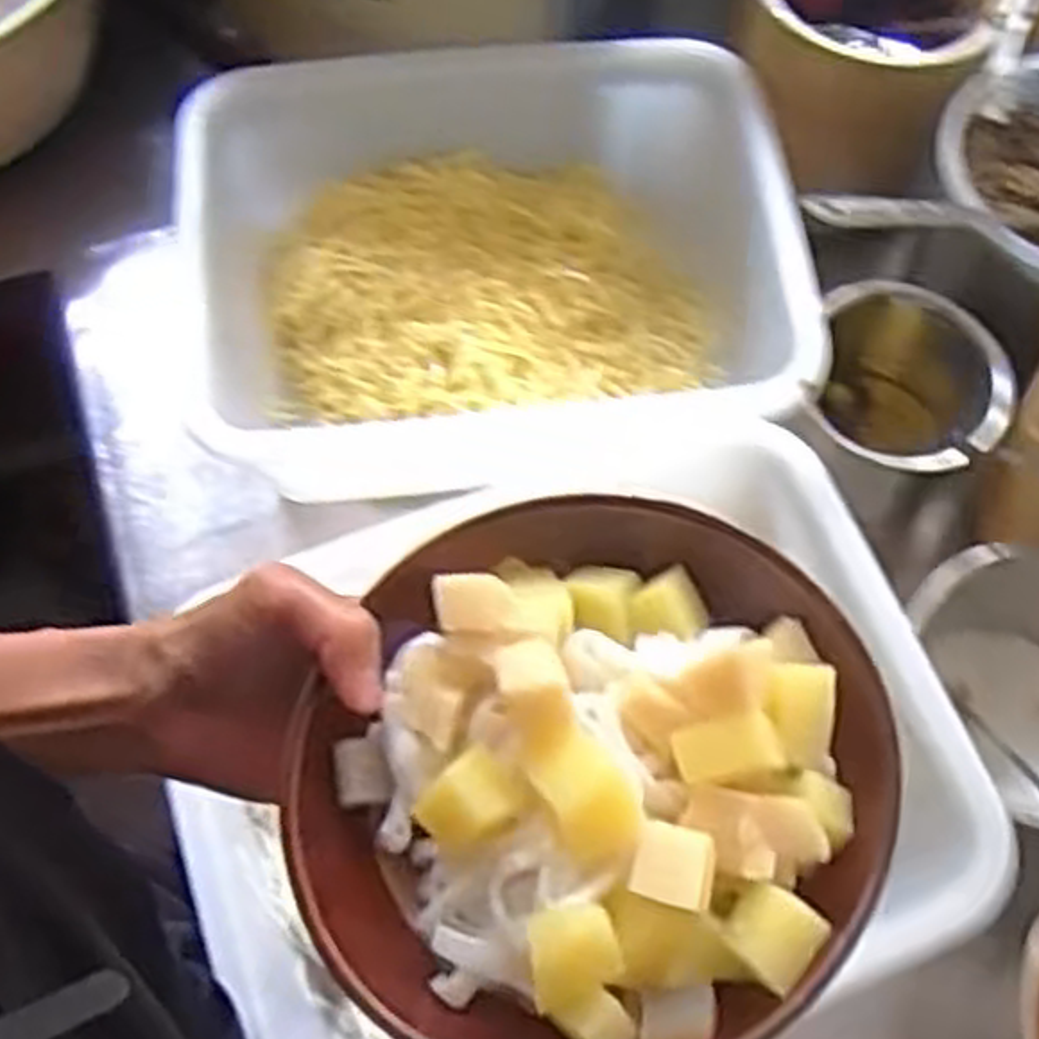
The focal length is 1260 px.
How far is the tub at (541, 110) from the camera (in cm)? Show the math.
Edge pixels: (178, 278), (818, 278)
Actual size ~ 37.2 cm
Size in the image = 818 - 178 = 640 px
Depth = focal length * actual size / size in the image = 1260 * 37.2 / 640 = 73.2 cm
